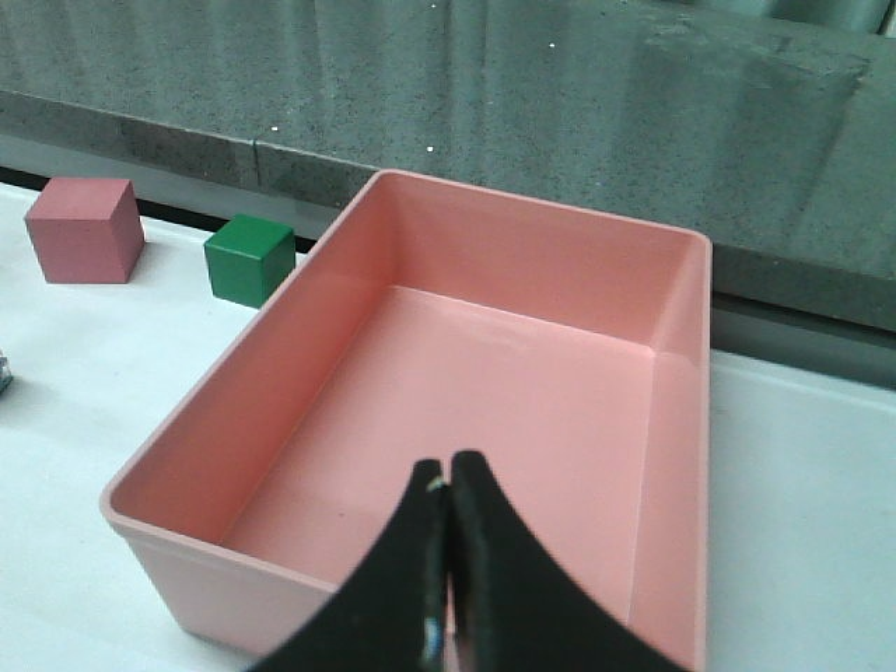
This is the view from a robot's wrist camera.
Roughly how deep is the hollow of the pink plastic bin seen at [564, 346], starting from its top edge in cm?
10 centimeters
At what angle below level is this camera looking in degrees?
41°
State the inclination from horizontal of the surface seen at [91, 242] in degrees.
89°
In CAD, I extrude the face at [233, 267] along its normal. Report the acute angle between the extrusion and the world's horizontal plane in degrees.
1°
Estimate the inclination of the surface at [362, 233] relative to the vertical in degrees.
5°
